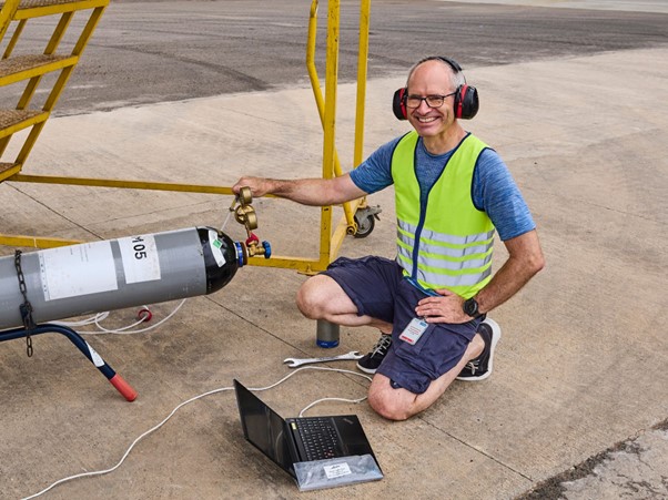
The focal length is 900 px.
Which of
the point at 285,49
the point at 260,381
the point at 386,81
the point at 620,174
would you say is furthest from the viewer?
the point at 285,49

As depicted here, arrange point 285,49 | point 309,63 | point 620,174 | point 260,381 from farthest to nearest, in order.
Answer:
1. point 285,49
2. point 620,174
3. point 309,63
4. point 260,381

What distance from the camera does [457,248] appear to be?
3.51 meters

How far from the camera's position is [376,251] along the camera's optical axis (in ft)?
17.1

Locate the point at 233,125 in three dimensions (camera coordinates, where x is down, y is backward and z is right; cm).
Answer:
(-116, -841, -94)

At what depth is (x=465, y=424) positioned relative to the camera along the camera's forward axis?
338 centimetres

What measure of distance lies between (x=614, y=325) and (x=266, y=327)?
1.64 m

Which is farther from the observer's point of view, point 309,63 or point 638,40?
point 638,40

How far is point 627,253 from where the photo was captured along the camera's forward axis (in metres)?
5.20

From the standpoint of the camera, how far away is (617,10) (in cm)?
2366

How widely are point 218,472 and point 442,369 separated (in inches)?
37.8

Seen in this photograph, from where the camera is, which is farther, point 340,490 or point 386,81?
point 386,81

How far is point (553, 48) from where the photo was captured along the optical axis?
14891 mm

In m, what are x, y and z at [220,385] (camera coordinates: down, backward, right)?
(0.55, -3.65, -0.46)

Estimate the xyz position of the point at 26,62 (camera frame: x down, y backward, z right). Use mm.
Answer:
(-901, -4328, -1479)

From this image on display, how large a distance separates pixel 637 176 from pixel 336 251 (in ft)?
10.1

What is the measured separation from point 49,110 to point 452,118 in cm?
238

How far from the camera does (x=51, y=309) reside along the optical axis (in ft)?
10.8

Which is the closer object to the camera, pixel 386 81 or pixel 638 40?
pixel 386 81

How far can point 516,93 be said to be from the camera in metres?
10.4

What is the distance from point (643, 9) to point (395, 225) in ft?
68.5

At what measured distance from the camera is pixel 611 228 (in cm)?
560

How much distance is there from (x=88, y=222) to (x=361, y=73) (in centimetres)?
203
